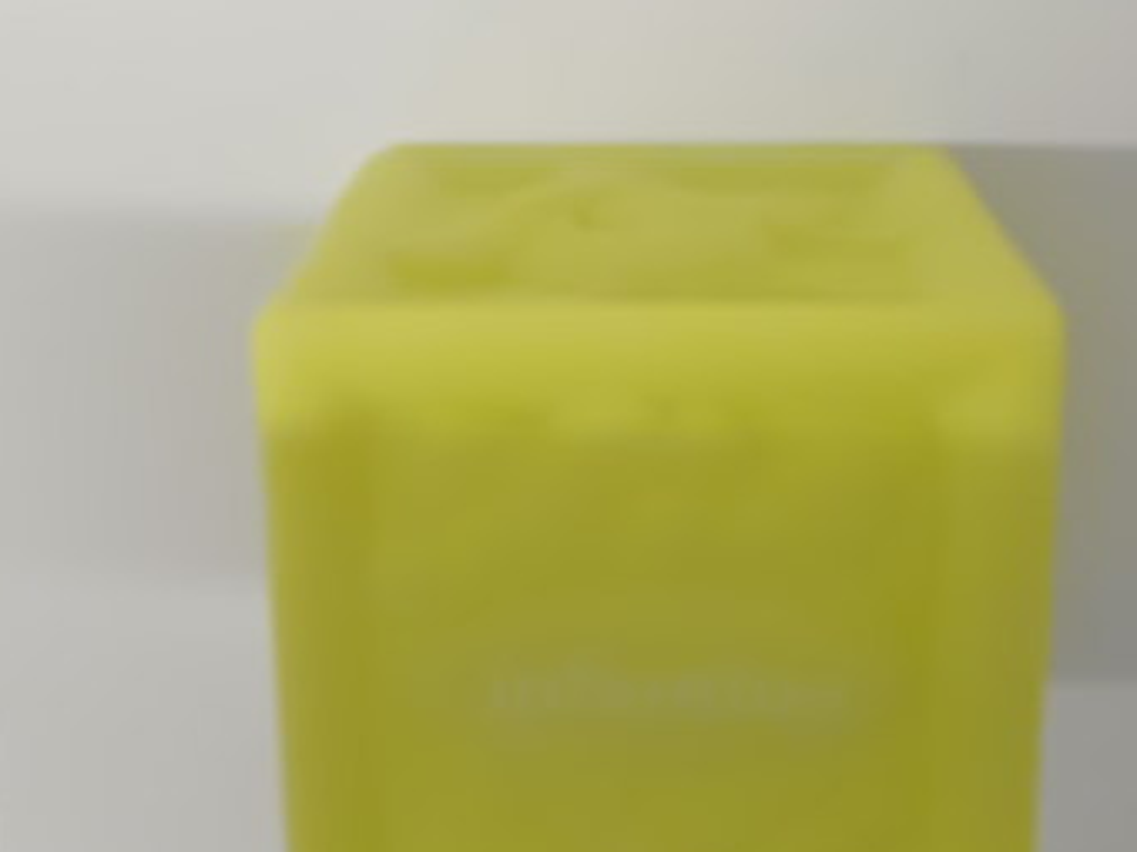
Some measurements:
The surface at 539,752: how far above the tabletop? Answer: About 2.1 inches
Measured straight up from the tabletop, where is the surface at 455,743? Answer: About 2.1 inches
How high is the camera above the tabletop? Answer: About 6.2 inches
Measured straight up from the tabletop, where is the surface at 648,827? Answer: About 2.1 inches
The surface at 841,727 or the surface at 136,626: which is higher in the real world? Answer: The surface at 841,727
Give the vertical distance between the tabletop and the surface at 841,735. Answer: About 2.1 inches
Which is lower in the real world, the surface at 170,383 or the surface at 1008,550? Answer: The surface at 170,383
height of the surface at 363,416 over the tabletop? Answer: About 2.1 inches
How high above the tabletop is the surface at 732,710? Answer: About 2.1 inches
